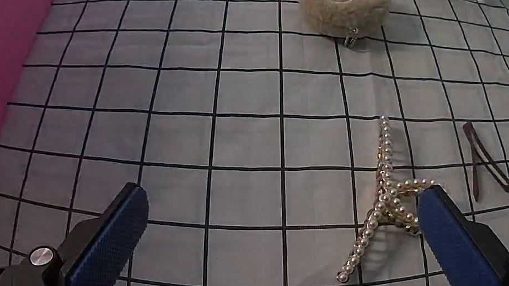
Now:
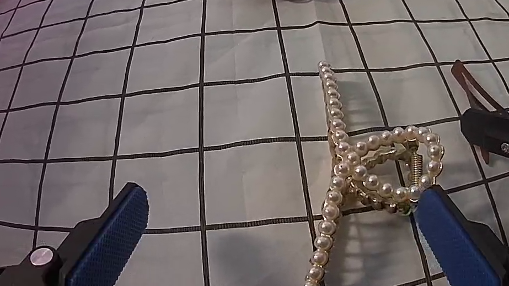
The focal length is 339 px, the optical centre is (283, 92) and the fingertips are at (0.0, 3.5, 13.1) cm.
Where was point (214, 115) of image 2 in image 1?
[292, 142]
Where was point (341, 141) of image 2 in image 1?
[388, 179]
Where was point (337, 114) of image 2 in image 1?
[388, 159]
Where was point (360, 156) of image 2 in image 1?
[398, 192]
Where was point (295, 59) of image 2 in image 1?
[353, 104]
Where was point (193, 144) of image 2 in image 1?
[276, 164]
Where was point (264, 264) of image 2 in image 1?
[324, 255]
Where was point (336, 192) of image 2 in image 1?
[378, 212]
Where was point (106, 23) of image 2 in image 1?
[189, 40]
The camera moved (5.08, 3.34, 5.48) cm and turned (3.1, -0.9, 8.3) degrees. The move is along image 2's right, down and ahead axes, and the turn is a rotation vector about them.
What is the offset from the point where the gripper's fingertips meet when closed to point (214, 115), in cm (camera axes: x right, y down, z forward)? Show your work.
Match in image 1: (292, 142)
Lens distortion: small
Without the rotation = (292, 142) rotated by (-3.1, 0.9, -8.3) degrees = (306, 159)
Disparity in x = 306 - 214 = 92 px
Pixels from centre = 306 - 283 = 23 px
Depth = (focal length × move right - pixels from centre × move ahead) / disparity = (339 × 5.08 - 23 × 5.48) / 92 = (1722.12 - 126.04) / 92 = 1596.08 / 92 = 17.3 cm
Right of the camera = (x - centre x) × depth / focal length = (214 - 283) × 17.3 / 339 = -3.5 cm
Down from the camera = (y - centre y) × depth / focal length = (115 - 92) × 17.3 / 339 = 1.2 cm
Offset = (right, down, depth) - fingertips = (-3.5, 1.2, 17.3) - (0.0, 3.5, 13.1) = (-3.5, -2.3, 4.2) cm
Would the fingertips close on that exact spot? no
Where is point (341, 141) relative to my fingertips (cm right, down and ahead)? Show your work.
Match in image 1: (388, 179)
Lens distortion: too large to triangulate
Depth ≈ 13.4 cm
Right of the camera = (x - centre x) × depth / focal length = (341 - 283) × 13.4 / 339 = 2.3 cm
Down from the camera = (y - centre y) × depth / focal length = (141 - 92) × 13.4 / 339 = 1.9 cm
Offset = (right, down, depth) - fingertips = (2.3, 1.9, 13.4) - (0.0, 3.5, 13.1) = (2.3, -1.6, 0.3) cm
Would the fingertips close on that exact spot? maybe
